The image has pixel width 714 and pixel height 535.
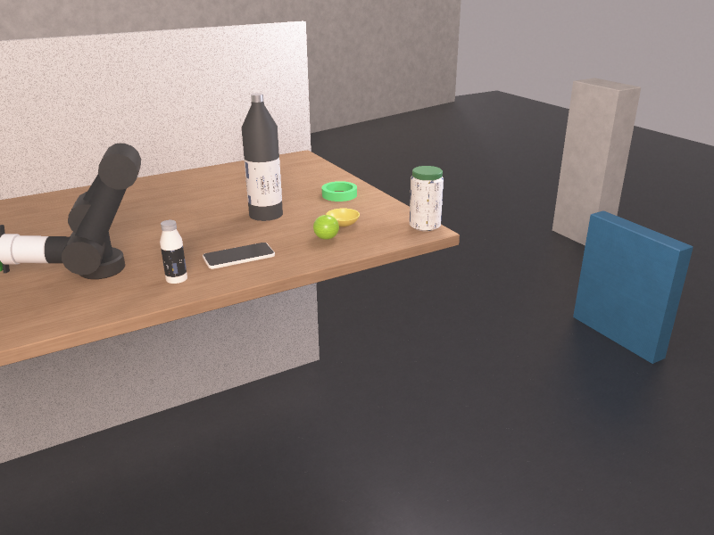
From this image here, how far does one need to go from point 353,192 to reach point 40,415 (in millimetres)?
1287

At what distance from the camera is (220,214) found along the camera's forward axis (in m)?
1.68

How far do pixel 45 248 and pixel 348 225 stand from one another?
2.232 ft

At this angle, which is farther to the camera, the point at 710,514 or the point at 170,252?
the point at 710,514

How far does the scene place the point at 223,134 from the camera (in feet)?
6.69

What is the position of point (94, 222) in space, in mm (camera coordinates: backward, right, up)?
(-1289, -530, 91)

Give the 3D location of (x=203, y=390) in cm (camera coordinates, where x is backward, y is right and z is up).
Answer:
(-238.4, -57.4, -46.1)

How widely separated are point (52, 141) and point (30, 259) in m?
0.63

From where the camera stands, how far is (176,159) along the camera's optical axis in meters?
1.99

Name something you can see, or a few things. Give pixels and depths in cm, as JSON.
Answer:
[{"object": "phone", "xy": [237, 255], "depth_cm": 143.7}, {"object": "bottle", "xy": [172, 253], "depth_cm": 130.6}, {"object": "jar", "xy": [426, 198], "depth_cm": 152.7}]

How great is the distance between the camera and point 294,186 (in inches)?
73.66

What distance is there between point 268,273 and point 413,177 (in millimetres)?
429

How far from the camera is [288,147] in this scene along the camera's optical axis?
2.17m

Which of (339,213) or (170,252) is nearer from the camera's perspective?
(170,252)

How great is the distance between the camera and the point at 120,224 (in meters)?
1.63

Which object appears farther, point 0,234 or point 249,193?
point 249,193

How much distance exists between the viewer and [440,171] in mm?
1526

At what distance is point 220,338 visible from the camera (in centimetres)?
233.3
